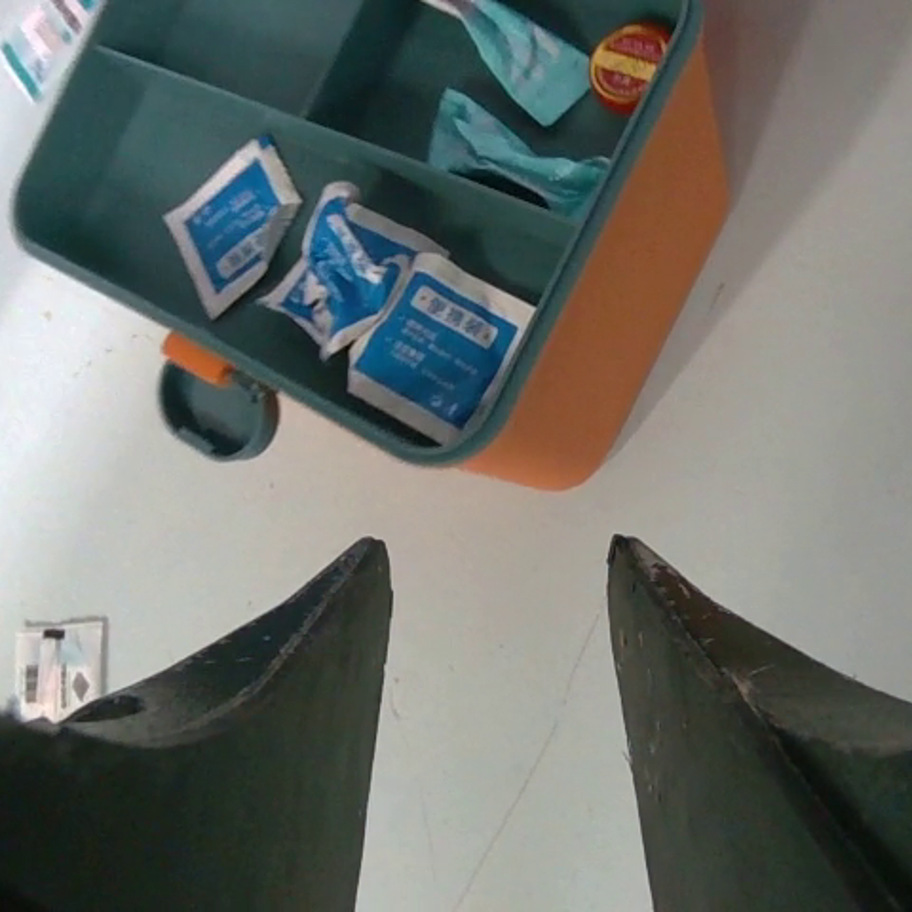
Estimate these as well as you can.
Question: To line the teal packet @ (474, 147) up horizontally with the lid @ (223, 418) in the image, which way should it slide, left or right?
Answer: left

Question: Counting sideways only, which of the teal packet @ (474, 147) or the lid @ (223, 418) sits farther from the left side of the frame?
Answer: the teal packet

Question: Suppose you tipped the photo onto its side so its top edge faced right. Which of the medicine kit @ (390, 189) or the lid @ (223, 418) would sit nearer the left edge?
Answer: the lid

